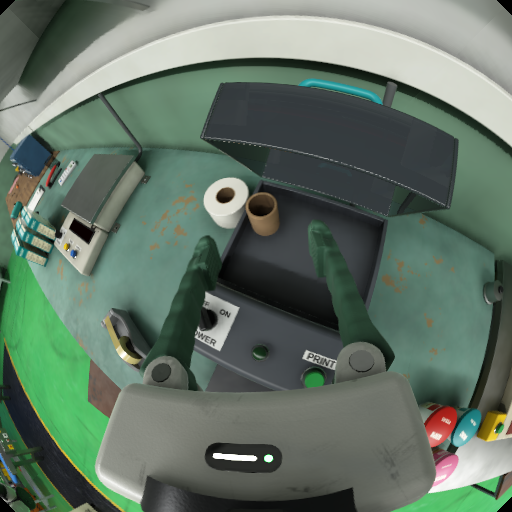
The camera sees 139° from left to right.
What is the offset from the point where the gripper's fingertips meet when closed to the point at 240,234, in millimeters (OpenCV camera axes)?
(-32, -28, 180)

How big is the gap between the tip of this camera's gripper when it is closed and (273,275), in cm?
16.2

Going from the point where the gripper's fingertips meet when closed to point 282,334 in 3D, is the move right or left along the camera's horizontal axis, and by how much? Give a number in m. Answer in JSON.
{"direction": "right", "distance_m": 0.025}

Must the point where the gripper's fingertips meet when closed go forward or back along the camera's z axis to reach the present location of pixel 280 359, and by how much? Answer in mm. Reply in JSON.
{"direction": "forward", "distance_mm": 47}

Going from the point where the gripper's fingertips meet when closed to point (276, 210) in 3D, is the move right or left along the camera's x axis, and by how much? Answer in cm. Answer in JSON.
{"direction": "right", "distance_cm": 2.4}

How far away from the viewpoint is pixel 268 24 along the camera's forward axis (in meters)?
0.161

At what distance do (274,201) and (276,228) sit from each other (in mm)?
55

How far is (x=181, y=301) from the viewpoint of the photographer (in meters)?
0.113

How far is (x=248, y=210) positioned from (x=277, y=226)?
2.49 inches

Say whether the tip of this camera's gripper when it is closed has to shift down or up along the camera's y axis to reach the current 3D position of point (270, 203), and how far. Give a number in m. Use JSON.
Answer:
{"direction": "up", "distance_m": 0.076}

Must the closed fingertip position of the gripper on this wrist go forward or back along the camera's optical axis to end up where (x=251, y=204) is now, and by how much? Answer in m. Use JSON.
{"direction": "forward", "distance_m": 0.149}

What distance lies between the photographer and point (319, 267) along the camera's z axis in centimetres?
14.2

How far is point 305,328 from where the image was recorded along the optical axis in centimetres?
23.2

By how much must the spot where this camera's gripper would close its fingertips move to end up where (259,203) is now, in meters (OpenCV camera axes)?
(0.000, -0.077, 0.161)

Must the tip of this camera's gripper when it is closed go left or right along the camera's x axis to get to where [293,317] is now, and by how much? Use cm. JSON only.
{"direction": "right", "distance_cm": 3.9}

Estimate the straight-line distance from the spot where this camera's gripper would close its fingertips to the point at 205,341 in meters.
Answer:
0.150

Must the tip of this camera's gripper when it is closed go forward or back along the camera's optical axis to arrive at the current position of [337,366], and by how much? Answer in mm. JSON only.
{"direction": "back", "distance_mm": 114}

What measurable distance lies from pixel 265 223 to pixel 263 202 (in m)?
0.045

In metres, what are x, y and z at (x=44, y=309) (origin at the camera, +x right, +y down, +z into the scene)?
(-2.523, 0.638, 1.563)

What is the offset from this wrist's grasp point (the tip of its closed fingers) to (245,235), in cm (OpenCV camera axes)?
(-2.4, -2.7, 18.6)
